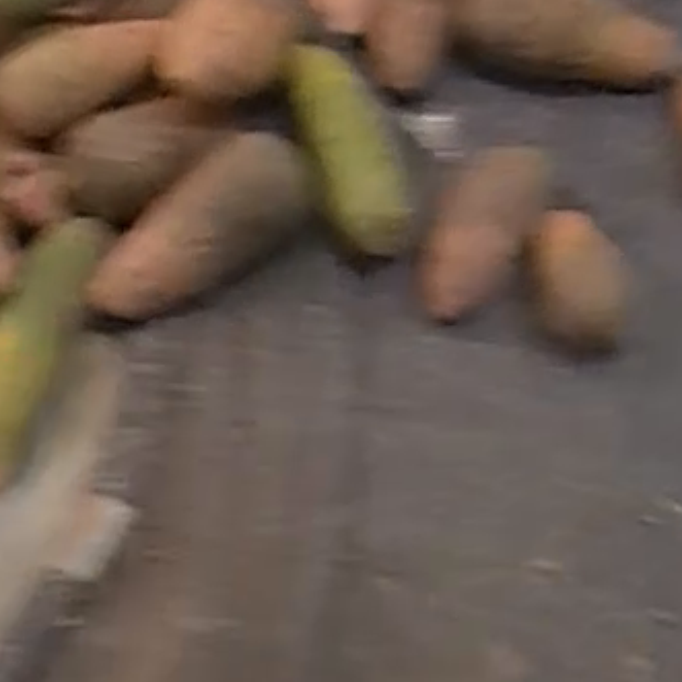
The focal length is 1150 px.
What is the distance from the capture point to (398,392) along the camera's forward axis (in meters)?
0.756

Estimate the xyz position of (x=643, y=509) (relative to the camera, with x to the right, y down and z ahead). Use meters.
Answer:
(0.188, 0.105, 0.703)

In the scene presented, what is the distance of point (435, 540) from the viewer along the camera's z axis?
693 millimetres

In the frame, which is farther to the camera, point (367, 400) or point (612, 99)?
point (612, 99)

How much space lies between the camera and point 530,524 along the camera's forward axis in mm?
697

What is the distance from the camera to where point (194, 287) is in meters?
0.767

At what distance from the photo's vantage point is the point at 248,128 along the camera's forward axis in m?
0.816

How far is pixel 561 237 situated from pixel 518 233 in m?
0.029

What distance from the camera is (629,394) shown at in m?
0.747

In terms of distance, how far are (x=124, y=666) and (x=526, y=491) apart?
26.0 cm

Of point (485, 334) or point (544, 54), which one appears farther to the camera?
point (544, 54)

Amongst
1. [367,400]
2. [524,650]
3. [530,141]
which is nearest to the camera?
[524,650]

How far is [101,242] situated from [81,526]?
219 millimetres

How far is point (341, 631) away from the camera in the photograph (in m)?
0.661

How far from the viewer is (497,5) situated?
874mm

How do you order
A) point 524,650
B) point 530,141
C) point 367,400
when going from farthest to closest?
point 530,141 > point 367,400 > point 524,650

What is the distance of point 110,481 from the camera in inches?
28.10

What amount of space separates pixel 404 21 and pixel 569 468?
381 millimetres

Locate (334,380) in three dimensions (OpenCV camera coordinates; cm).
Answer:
(-0.4, 2.6, 76.0)

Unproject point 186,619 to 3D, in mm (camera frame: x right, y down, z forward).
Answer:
(-89, 161, 666)

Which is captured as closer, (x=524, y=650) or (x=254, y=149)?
(x=524, y=650)

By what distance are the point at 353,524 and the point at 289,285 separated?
0.181 metres

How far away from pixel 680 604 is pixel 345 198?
1.126 feet
